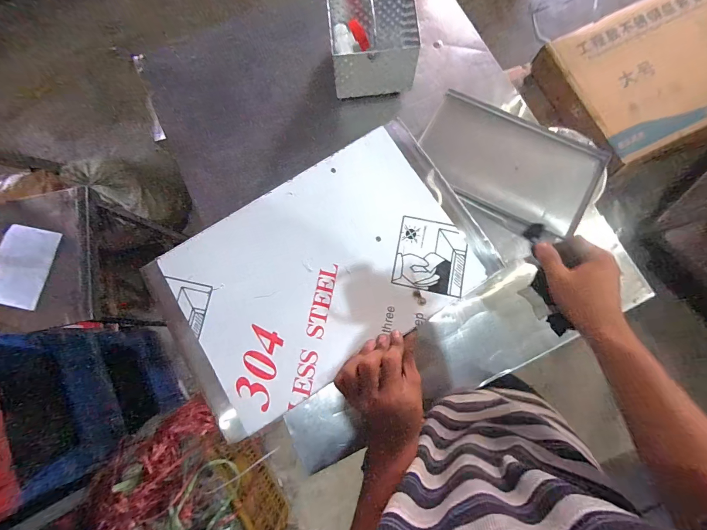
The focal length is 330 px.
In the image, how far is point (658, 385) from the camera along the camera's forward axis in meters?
0.347

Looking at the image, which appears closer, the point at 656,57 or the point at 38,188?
the point at 38,188

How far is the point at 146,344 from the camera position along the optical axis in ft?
3.896

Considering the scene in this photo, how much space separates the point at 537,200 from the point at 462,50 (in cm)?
39.7

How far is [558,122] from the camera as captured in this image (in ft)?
4.933

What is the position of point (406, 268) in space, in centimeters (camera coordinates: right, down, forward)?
(6.8, 0.4, 42.5)

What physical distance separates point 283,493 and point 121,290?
1001 mm

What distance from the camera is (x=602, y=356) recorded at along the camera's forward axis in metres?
0.389

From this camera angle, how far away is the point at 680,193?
56.22 inches

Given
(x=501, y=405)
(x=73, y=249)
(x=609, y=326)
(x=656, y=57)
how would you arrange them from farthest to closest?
(x=656, y=57)
(x=73, y=249)
(x=501, y=405)
(x=609, y=326)

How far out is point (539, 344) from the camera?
64.3 cm

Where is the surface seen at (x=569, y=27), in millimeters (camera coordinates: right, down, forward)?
(1167, -1281, 1790)

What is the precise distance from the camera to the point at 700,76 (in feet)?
4.358

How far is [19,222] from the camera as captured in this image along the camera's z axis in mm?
876

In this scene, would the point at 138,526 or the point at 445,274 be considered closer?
the point at 445,274

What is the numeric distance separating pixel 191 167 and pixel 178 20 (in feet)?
4.204

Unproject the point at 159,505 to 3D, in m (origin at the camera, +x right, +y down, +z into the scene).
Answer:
(-0.586, 0.729, 1.005)

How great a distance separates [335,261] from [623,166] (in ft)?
4.876

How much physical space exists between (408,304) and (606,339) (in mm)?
226

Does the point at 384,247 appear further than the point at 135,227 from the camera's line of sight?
No

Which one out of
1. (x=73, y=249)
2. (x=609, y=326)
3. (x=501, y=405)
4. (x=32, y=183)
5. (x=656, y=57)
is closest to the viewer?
(x=609, y=326)

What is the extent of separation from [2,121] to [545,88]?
206.1 cm

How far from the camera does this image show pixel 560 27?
1778 mm
